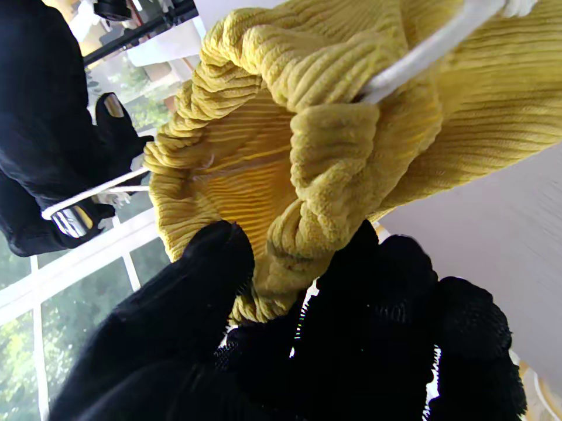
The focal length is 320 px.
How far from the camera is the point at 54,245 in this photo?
0.590 feet

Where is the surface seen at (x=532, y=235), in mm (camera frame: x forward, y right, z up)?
(287, 230, -23)

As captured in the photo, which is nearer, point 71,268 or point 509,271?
point 509,271

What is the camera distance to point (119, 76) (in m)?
0.993

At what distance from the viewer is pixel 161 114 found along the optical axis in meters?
0.837

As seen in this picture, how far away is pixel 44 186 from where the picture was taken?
16.0 centimetres

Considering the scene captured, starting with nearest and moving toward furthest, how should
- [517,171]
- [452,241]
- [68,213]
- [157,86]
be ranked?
[68,213]
[517,171]
[452,241]
[157,86]

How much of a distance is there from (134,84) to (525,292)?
3.376ft

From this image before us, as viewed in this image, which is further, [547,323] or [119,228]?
[119,228]

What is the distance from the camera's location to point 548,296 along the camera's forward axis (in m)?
0.308

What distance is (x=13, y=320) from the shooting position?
497 mm

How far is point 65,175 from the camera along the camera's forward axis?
0.541ft

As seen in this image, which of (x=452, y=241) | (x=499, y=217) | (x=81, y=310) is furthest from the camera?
(x=81, y=310)

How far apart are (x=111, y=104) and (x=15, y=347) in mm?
479

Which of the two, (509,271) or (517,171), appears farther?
(509,271)

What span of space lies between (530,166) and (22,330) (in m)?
0.675

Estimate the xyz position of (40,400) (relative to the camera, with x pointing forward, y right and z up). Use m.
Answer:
(0.414, -0.319, -0.253)

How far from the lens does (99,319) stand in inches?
18.60

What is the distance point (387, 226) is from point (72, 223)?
488mm

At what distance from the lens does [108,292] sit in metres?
0.501

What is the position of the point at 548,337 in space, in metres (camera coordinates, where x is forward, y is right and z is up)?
(0.336, 0.293, -0.139)

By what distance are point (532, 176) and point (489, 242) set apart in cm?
10.9

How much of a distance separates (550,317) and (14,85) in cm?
46.9
